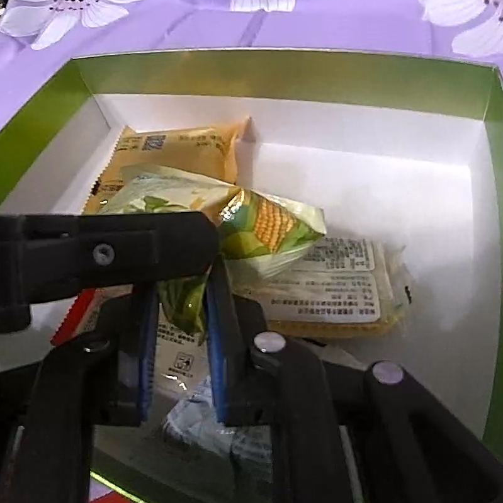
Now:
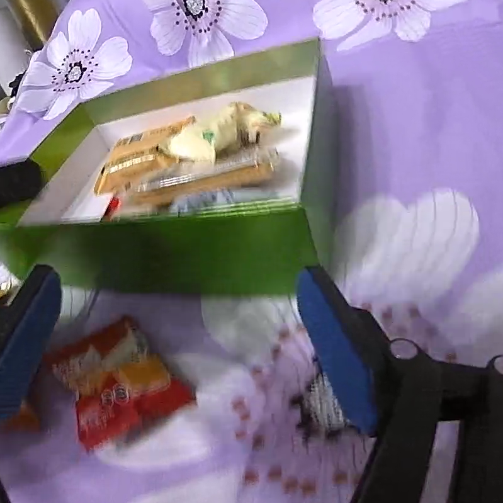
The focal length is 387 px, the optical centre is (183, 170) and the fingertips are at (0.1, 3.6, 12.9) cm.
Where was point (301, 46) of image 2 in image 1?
[441, 65]
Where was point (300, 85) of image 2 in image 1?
[435, 124]
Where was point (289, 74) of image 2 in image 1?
[419, 105]
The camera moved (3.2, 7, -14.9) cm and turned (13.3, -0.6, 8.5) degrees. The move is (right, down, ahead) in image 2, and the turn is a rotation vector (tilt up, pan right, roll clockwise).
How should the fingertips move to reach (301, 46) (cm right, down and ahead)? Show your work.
Same point in image 1: (441, 65)
Lens distortion: too large to triangulate
Estimated depth ≈ 30.3 cm
Right of the camera ≈ 9.9 cm
Down from the camera ≈ -10.4 cm
Offset = (right, down, depth) - fingertips = (9.9, -10.4, 30.3) - (0.1, 3.6, 12.9) = (9.8, -14.0, 17.4) cm
Would closing now pinch that exact spot? no
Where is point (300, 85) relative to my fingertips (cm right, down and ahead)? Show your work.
Same point in image 1: (435, 124)
Lens distortion: too large to triangulate
Estimated depth ≈ 32.5 cm
Right of the camera ≈ 10.4 cm
Down from the camera ≈ -7.5 cm
Offset = (right, down, depth) - fingertips = (10.4, -7.5, 32.5) - (0.1, 3.6, 12.9) = (10.3, -11.1, 19.6) cm
Would closing now pinch that exact spot? no
